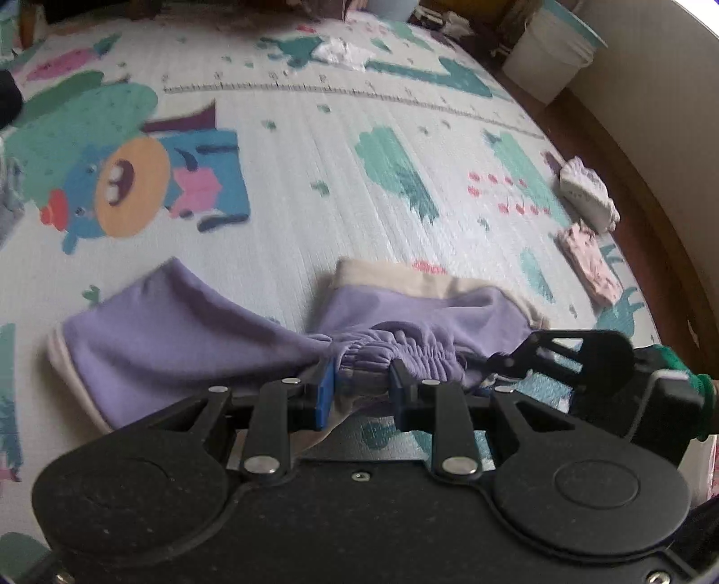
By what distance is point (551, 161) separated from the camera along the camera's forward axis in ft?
2.490

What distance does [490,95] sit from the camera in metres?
0.837

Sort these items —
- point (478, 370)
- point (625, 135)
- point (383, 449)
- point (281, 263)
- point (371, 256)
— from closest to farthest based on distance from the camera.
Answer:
point (478, 370) < point (383, 449) < point (281, 263) < point (371, 256) < point (625, 135)

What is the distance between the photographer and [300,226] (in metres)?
0.370

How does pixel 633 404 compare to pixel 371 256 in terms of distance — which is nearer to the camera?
pixel 633 404

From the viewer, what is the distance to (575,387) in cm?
19.6

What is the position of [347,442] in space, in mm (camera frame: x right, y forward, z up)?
(-12, 278, -137)

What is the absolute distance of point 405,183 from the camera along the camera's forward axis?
0.468m

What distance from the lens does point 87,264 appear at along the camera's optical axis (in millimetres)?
258

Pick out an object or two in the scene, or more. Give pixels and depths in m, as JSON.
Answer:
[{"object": "play mat", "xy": [315, 180], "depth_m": 0.410}, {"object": "purple shorts", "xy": [189, 333], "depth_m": 0.249}]

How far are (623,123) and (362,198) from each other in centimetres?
150.9

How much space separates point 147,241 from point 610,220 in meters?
0.862

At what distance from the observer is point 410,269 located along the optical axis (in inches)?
15.09

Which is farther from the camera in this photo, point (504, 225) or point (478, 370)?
point (504, 225)

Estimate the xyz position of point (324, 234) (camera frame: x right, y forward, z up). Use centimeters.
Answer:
(-4.1, 37.5, 6.4)

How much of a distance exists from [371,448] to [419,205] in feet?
1.063

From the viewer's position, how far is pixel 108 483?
1.69 inches

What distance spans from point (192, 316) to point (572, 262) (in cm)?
62.9
